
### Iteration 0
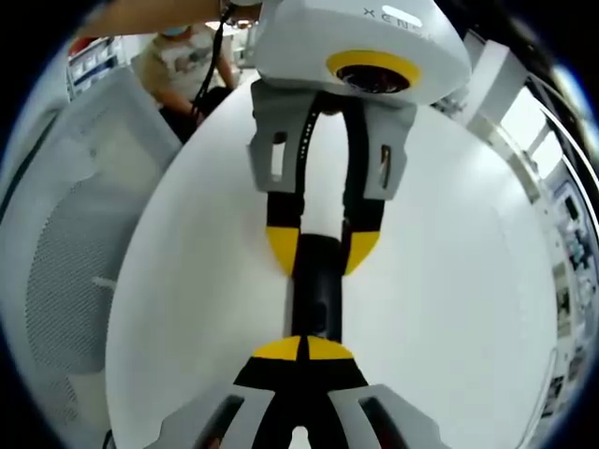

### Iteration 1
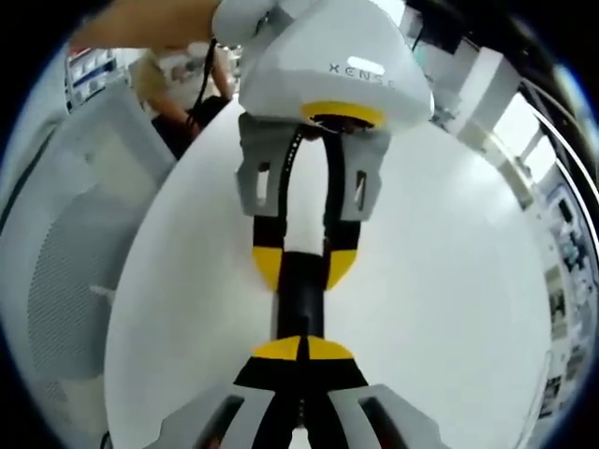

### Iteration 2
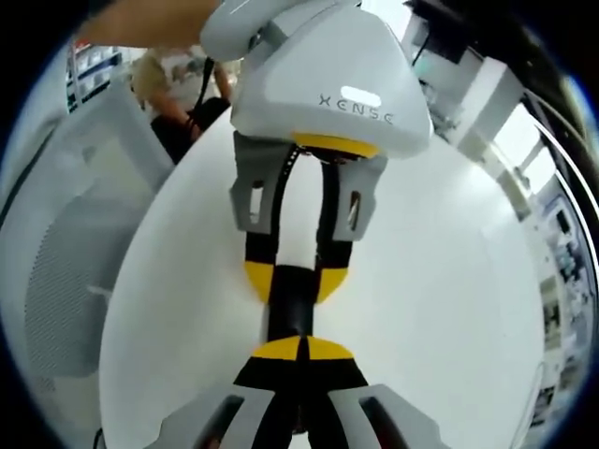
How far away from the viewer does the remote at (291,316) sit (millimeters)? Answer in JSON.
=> {"estimate_mm": 155}
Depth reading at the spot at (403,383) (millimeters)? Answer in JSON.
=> {"estimate_mm": 150}
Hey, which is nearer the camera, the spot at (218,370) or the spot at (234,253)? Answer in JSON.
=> {"estimate": "spot at (218,370)"}
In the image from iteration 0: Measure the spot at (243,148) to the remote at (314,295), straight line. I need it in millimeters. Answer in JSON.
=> {"estimate_mm": 190}
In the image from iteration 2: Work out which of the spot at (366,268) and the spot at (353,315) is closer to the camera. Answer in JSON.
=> {"estimate": "spot at (353,315)"}
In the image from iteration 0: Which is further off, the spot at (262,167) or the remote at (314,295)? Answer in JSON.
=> {"estimate": "remote at (314,295)"}
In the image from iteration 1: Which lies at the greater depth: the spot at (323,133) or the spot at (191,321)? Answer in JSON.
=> {"estimate": "spot at (191,321)"}
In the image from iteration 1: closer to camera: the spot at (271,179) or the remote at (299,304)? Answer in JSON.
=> {"estimate": "spot at (271,179)"}
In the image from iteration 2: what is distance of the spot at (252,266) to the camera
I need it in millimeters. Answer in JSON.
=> {"estimate_mm": 138}
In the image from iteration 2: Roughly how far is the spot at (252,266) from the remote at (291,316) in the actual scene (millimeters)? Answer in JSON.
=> {"estimate_mm": 55}
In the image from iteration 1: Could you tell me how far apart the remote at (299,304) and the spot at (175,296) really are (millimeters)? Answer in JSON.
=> {"estimate_mm": 114}
